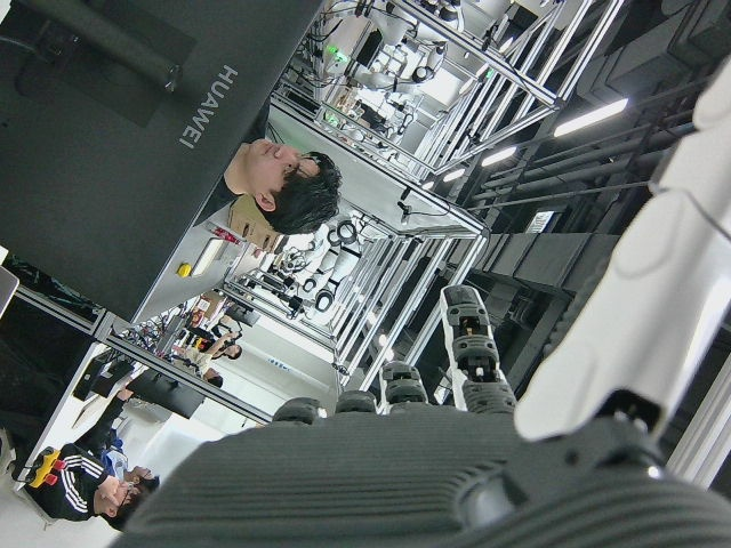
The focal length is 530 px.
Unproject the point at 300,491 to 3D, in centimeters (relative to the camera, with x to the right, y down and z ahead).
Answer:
(-1.3, 4.3, 10.7)

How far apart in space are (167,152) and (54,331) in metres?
1.898

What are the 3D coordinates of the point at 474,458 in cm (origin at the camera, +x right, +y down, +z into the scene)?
(2.4, 4.0, 11.7)

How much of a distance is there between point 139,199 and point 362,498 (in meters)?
0.595

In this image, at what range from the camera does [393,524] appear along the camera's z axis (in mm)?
99

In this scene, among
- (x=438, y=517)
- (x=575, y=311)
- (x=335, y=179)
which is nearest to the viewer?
(x=438, y=517)

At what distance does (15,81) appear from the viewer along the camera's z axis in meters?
0.620

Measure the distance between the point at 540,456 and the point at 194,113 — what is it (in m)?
0.611

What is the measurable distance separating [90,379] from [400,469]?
2328 mm

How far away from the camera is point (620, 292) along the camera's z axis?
109 mm

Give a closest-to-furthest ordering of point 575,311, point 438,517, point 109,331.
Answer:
point 438,517 < point 575,311 < point 109,331

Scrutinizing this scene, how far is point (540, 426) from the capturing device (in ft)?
0.361

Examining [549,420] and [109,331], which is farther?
[109,331]

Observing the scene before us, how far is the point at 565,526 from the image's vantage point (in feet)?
0.314

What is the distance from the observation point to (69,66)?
62.0 cm

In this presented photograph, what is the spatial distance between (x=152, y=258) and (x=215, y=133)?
0.542ft

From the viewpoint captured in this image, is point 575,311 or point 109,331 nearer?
point 575,311

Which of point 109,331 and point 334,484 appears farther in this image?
point 109,331

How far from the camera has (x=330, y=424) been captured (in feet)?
0.433

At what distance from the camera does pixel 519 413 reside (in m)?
0.117

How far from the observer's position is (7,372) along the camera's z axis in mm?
2119

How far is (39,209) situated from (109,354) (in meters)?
1.796

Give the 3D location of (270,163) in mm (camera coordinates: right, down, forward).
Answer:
(-213, -250, 1164)
